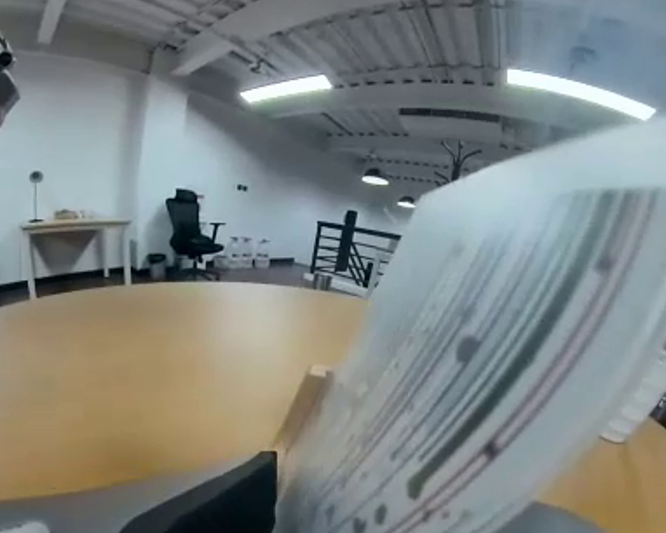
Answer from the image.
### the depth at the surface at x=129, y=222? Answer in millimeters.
About 2271 mm.

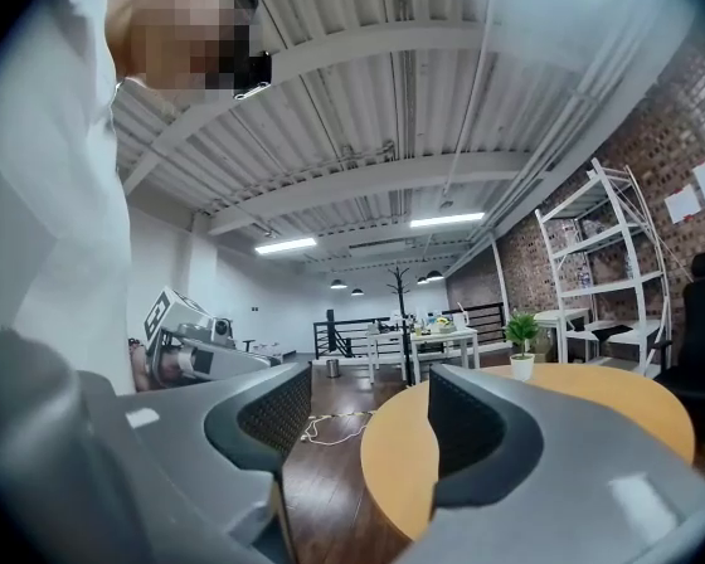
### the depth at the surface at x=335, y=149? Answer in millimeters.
About 2093 mm.

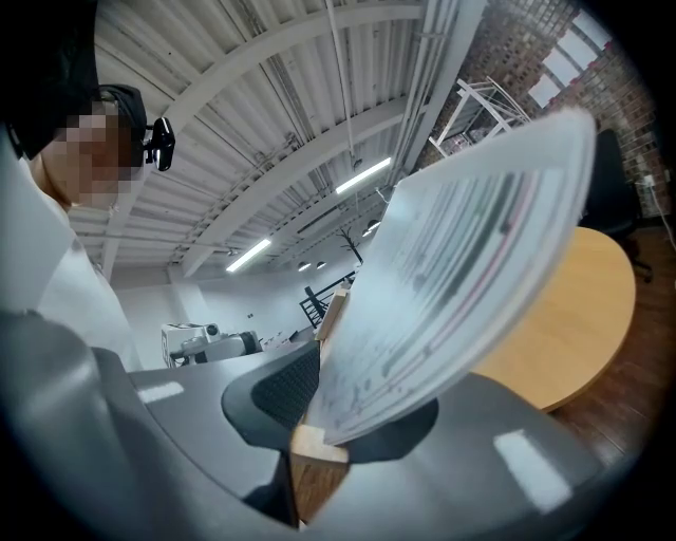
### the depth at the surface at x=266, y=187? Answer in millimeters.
About 2286 mm.

